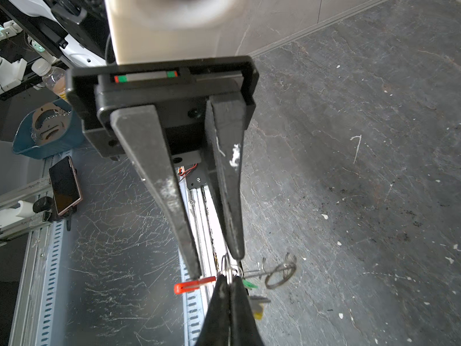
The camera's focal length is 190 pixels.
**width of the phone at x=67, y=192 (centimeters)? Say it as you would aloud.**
eight centimetres

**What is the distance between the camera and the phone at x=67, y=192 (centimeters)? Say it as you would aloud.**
fifty-five centimetres

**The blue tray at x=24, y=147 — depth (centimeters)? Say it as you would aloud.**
sixty-five centimetres

